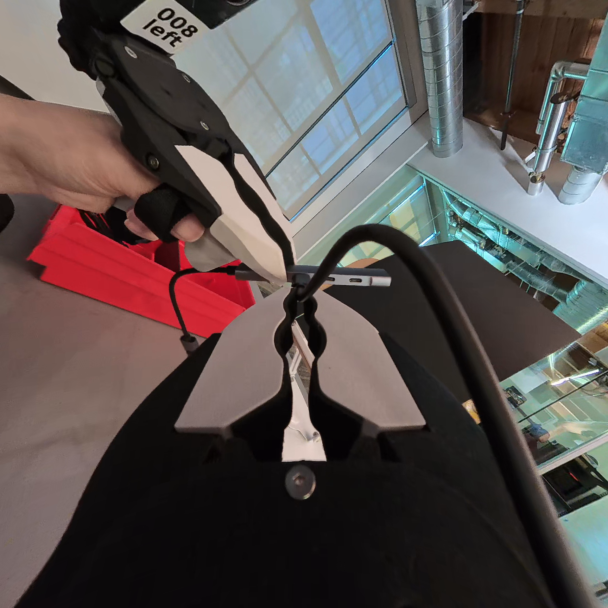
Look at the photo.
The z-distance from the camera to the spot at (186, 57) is 209.8 cm.
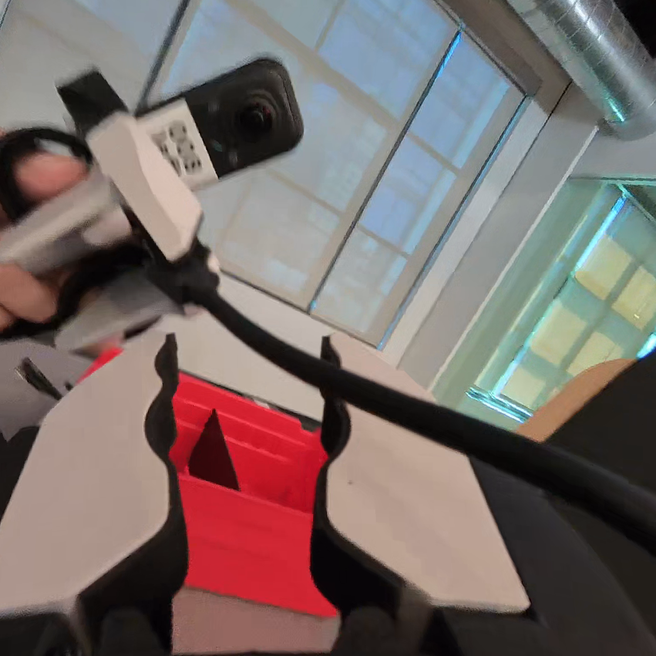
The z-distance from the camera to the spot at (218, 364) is 315.1 cm.
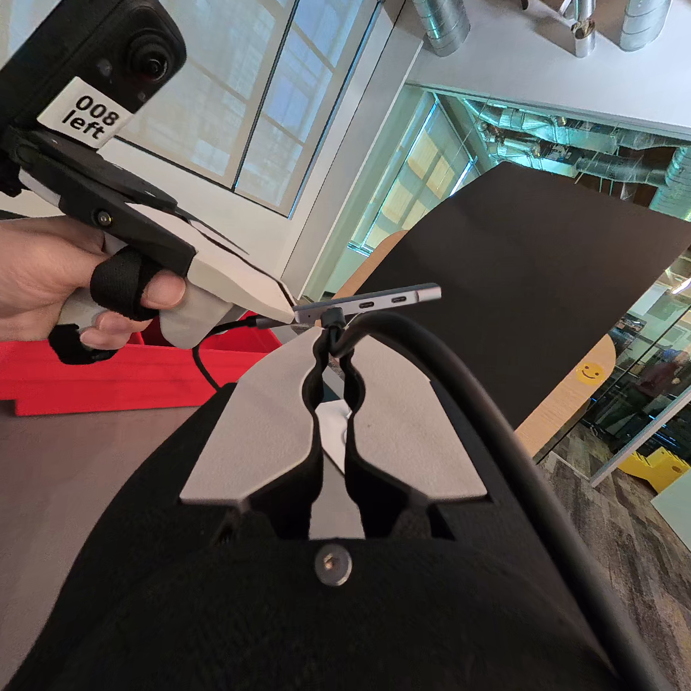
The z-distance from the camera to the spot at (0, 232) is 14.0 cm.
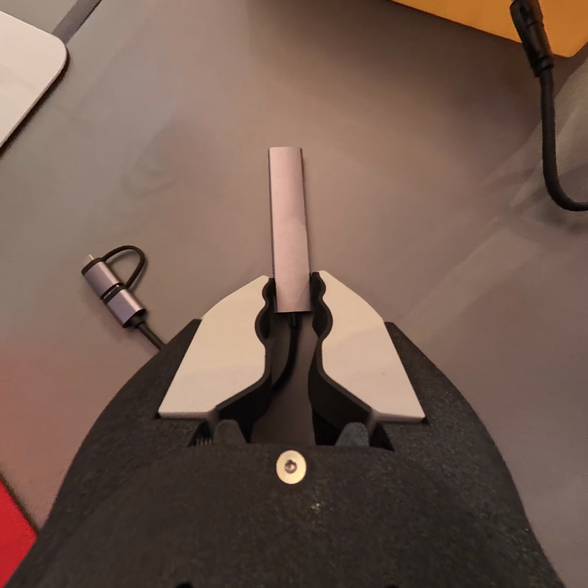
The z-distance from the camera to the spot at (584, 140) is 14.0 cm.
